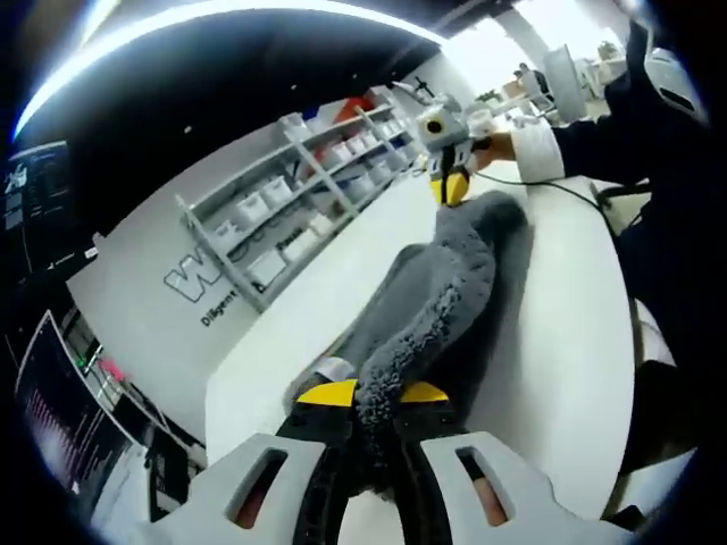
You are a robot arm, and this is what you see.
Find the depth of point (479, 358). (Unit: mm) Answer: approx. 185 millimetres
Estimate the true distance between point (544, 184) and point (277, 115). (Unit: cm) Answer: approx. 385.2 centimetres
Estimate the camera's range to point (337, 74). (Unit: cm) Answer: approx. 294.6 centimetres
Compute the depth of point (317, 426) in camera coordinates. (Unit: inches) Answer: approx. 3.0 inches
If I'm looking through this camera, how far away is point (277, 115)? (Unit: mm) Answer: approx. 2945 millimetres
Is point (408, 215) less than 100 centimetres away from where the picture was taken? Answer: yes
